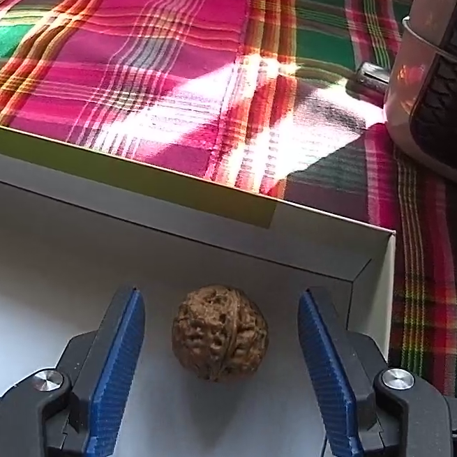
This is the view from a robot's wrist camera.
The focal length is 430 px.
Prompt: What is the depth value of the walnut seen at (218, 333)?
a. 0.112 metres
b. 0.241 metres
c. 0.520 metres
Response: a

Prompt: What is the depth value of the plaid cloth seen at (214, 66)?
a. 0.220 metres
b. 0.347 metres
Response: a

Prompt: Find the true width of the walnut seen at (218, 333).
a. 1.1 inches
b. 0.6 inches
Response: a

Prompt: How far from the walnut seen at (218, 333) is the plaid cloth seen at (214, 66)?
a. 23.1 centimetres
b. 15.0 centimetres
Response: b

